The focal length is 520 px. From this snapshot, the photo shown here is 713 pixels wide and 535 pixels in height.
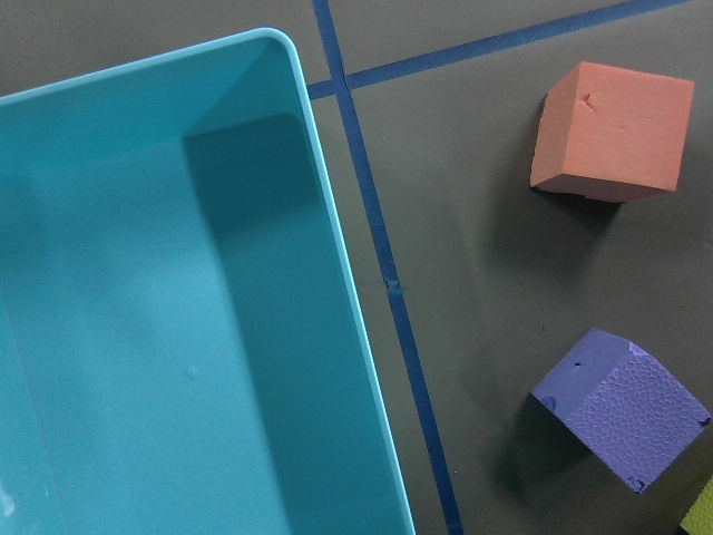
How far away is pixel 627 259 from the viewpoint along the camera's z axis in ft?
1.110

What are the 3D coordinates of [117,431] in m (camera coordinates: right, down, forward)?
(-0.160, 0.108, 0.346)

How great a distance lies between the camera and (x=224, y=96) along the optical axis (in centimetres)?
28.8

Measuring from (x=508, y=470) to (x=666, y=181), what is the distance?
20.4 cm

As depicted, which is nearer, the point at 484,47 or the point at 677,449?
the point at 677,449

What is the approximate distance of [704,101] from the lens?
1.092 ft

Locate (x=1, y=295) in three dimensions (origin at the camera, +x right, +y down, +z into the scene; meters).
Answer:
(-0.236, 0.017, 0.342)

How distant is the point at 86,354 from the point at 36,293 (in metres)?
0.052

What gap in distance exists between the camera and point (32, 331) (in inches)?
13.51

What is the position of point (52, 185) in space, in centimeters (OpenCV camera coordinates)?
(-19.9, -5.6, 33.9)

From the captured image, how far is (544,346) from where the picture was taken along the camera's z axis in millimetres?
341

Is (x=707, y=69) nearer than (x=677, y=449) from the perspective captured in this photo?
No

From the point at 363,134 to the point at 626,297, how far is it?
0.663ft

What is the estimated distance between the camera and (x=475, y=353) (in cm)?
34.2

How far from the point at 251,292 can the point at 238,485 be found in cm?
13.0

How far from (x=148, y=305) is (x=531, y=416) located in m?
0.264

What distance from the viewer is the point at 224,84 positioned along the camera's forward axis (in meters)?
0.273

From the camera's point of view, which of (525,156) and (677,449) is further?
(525,156)

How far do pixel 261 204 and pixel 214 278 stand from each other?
5.7 centimetres

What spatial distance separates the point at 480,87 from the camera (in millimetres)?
334

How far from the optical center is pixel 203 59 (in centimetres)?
24.0
